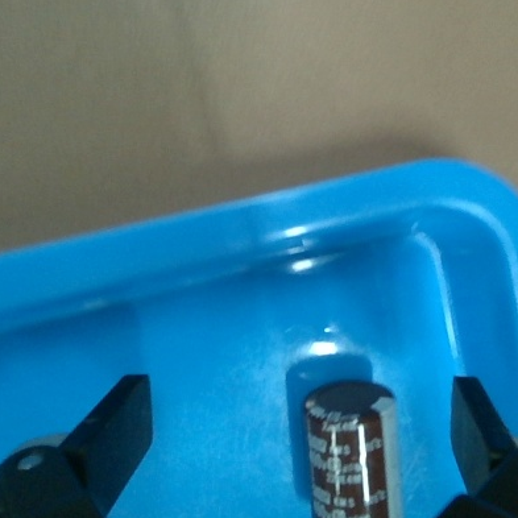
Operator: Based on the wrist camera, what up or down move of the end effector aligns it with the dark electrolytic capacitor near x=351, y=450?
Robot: Target offset 0.6 cm down.
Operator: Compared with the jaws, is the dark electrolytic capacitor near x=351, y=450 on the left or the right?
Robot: Right, no doubt.
